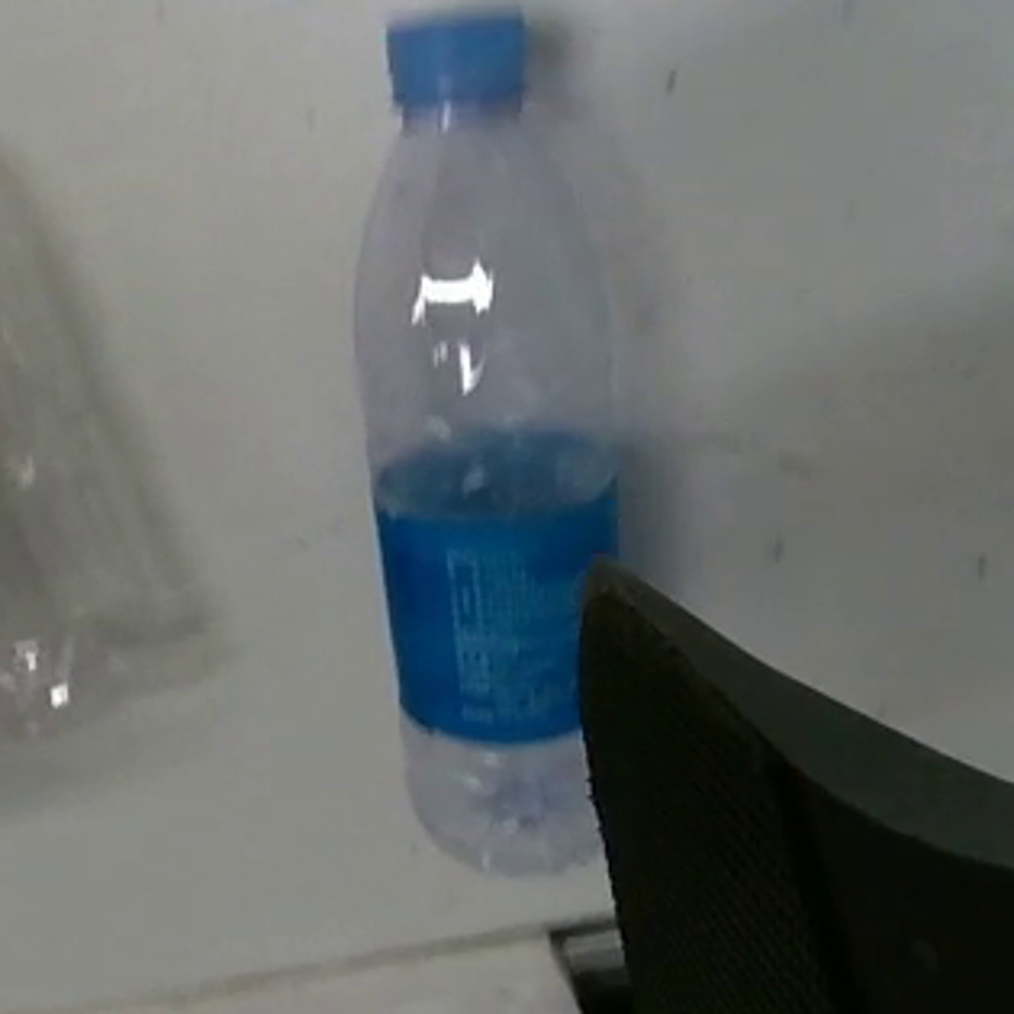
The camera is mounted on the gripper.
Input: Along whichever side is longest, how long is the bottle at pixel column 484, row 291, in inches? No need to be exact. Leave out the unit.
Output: 9
